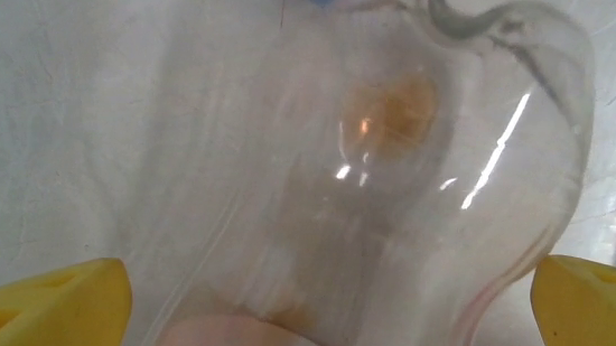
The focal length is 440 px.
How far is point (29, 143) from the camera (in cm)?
14.1
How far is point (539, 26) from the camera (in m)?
0.130
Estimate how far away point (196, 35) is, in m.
0.136
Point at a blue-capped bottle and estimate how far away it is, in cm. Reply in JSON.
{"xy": [416, 148], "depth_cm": 13.4}
